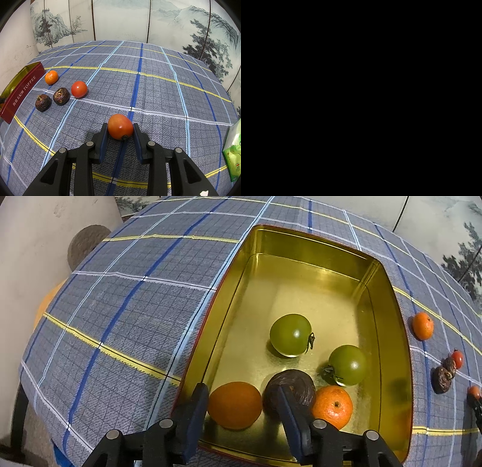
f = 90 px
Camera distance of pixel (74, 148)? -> About 10.7 cm
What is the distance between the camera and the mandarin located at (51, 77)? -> About 18.2 cm
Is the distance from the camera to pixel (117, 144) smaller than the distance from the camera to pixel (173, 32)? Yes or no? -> Yes
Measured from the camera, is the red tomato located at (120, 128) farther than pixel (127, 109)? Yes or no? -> No
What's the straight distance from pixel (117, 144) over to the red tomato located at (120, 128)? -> About 3.1 cm
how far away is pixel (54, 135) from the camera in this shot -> About 11.6 cm
